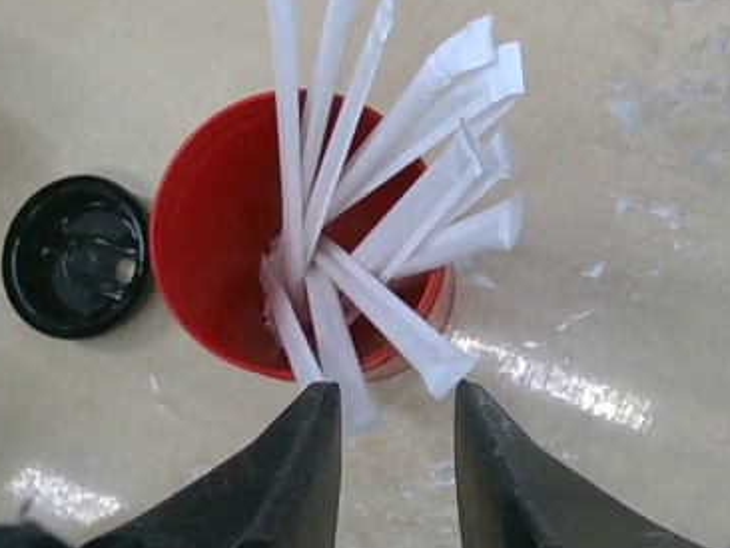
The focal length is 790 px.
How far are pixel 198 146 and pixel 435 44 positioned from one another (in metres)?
0.196

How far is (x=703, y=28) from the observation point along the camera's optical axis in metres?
0.420

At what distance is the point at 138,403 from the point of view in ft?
1.428

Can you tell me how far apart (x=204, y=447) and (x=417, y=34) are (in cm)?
25.6

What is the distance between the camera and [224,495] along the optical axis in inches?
3.53

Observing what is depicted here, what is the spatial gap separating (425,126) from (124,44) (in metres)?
0.280

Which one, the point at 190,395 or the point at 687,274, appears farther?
the point at 190,395

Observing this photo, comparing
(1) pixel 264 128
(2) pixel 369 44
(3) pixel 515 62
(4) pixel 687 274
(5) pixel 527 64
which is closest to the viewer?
(3) pixel 515 62

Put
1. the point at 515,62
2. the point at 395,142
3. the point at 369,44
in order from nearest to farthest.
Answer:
1. the point at 515,62
2. the point at 369,44
3. the point at 395,142

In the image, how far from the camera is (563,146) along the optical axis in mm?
422

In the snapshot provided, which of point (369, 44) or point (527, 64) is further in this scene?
point (527, 64)

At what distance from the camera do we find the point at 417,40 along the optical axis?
0.441m

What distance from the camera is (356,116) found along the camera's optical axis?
271 mm

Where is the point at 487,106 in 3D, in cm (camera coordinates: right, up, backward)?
(3.4, 4.6, -21.5)

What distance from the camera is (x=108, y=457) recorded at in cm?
43.4

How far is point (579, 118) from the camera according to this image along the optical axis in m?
0.423

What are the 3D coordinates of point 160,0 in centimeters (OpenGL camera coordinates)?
(-11.8, 15.8, -46.5)

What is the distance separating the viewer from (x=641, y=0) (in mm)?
427

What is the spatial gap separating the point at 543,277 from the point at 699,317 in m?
0.083

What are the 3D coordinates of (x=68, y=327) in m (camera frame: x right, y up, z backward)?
(-0.156, -0.029, -0.421)

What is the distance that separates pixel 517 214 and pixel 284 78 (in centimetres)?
10.7

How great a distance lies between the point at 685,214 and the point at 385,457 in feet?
0.670
